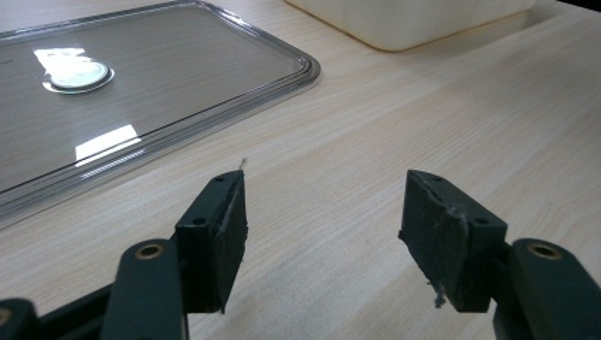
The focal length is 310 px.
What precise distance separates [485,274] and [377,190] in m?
0.093

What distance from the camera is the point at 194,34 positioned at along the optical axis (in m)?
0.277

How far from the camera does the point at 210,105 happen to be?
0.665 feet

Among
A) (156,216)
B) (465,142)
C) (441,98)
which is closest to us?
(156,216)

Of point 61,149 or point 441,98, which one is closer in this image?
point 61,149

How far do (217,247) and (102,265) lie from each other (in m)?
0.082

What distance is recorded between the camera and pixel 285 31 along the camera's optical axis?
295 mm

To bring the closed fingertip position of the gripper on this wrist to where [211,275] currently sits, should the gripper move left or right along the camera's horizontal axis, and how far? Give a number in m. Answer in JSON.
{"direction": "left", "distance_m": 0.029}

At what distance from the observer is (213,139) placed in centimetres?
17.9

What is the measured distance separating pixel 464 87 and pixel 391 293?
193 millimetres

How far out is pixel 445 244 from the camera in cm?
7.6

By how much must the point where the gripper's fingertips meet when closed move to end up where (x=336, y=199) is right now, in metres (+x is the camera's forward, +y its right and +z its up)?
(0.041, 0.009, -0.007)

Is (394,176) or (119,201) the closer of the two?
(119,201)

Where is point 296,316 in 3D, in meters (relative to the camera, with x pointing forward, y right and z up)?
(0.113, -0.001, -0.054)

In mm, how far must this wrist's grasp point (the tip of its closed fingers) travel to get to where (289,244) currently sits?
36

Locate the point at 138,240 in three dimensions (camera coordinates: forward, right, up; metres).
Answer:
(0.131, -0.069, -0.030)

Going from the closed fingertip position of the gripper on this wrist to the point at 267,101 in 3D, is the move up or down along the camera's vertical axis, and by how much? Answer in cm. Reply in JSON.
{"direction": "up", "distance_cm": 5.4}

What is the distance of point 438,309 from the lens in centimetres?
11.9

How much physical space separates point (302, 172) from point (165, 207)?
70 millimetres

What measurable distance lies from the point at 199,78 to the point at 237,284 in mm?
161

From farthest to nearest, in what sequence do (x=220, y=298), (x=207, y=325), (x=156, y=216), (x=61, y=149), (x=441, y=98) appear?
(x=441, y=98), (x=61, y=149), (x=156, y=216), (x=207, y=325), (x=220, y=298)

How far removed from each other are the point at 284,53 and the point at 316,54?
0.029 meters

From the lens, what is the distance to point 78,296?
0.113 metres

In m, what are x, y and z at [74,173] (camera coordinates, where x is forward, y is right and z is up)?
(0.154, -0.114, -0.002)

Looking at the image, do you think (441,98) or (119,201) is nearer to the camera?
(119,201)

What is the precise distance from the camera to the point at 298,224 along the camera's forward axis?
0.142 m

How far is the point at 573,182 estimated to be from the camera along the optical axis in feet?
0.576
